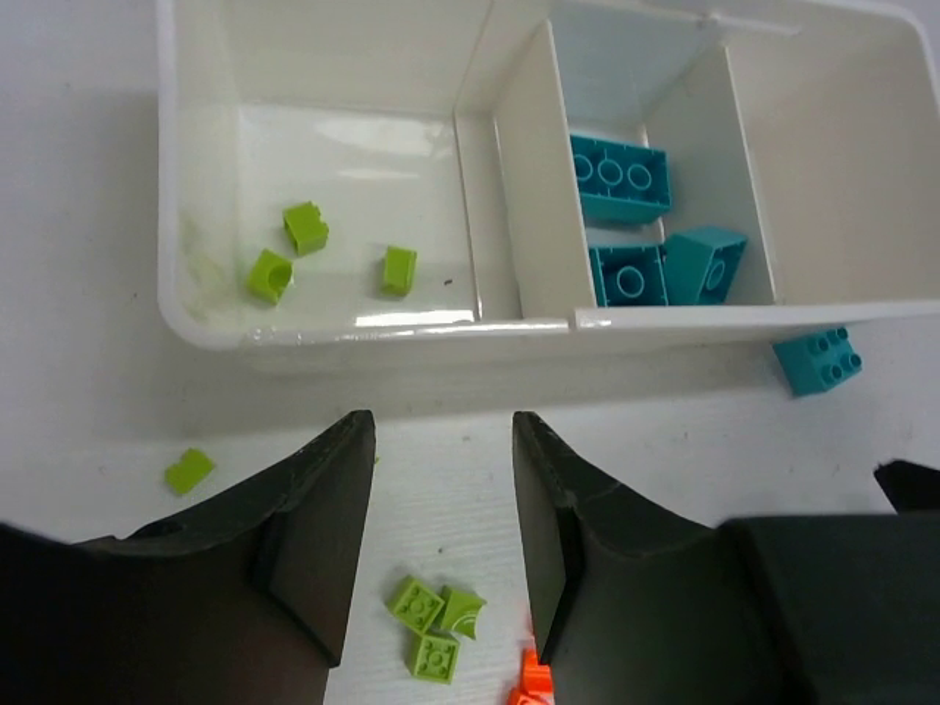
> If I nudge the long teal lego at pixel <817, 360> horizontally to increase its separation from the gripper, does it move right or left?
right
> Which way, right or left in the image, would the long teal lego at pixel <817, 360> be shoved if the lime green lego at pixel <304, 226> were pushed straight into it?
right
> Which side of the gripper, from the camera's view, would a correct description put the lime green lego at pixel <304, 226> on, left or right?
left
